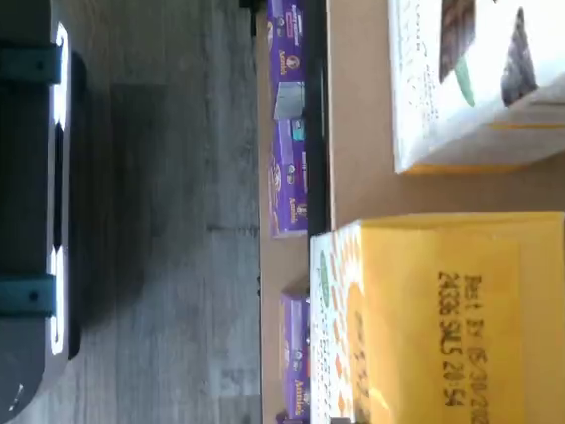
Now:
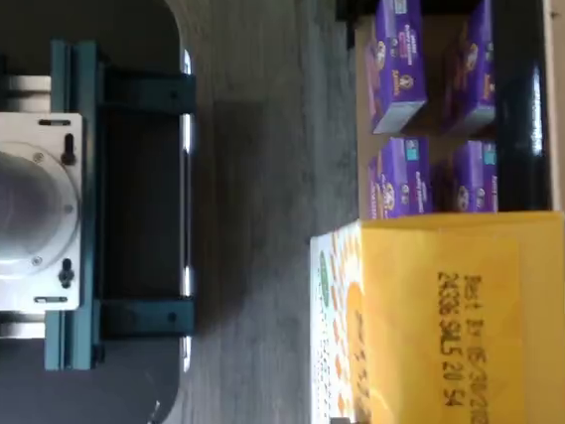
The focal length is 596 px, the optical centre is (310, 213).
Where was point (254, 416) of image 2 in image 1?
[151, 408]
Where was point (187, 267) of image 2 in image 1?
[60, 247]
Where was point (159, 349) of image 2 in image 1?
[22, 329]
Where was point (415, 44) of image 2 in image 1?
[301, 24]
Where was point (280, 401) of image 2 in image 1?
[179, 392]
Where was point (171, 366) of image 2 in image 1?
[36, 348]
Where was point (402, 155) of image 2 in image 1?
[288, 135]
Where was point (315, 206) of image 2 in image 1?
[217, 193]
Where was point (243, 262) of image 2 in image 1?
[142, 250]
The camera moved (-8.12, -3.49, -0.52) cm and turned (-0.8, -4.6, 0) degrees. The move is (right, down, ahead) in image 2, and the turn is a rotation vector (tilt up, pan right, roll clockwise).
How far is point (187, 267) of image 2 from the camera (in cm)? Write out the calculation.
In image 1: (60, 247)
Lens distortion: small
Without the rotation = (60, 247) rotated by (0.8, 4.6, 0) degrees = (115, 238)
Parallax in x = 115 - 187 = -72 px
Pixels from centre = 115 - 310 = -195 px
Depth = (focal length * move right - pixels from centre * move ahead) / parallax = (596 * (-8.12) - (-195) * (-0.52)) / (-72) = (-4839.52 - 101.4) / (-72) = -4940.92 / (-72) = 68.6 cm
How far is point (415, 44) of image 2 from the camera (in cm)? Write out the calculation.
In image 1: (301, 24)
Lens distortion: small
Without the rotation = (301, 24) rotated by (0.8, 4.6, 0) degrees = (349, 14)
Parallax in x = 349 - 415 = -66 px
Pixels from centre = 349 - 310 = 39 px
Depth = (focal length * move right - pixels from centre * move ahead) / parallax = (596 * (-8.12) - 39 * (-0.52)) / (-66) = (-4839.52 - (-20.28)) / (-66) = -4819.24 / (-66) = 73.0 cm
